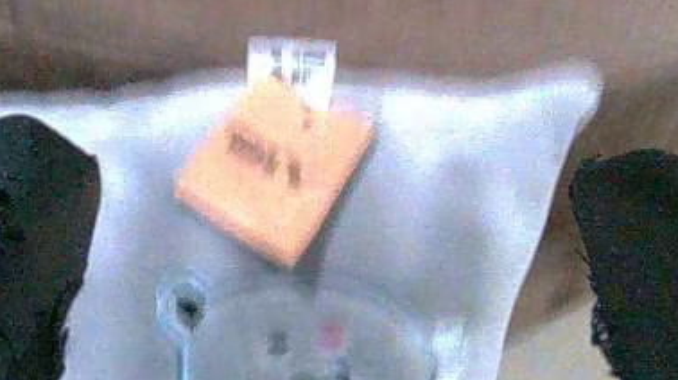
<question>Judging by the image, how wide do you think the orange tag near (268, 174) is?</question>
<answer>Just about 4.1cm.</answer>
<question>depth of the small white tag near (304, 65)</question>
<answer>Somewhere near 23.0cm.</answer>
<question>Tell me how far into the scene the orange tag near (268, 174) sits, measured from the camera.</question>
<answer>Its depth is about 20.8cm.</answer>
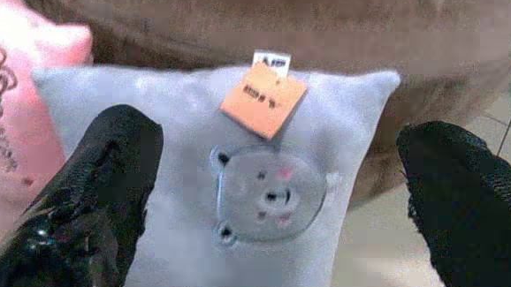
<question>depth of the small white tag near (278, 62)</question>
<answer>Somewhere near 26.3cm.</answer>
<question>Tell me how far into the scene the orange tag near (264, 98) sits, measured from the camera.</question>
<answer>Its depth is about 24.3cm.</answer>
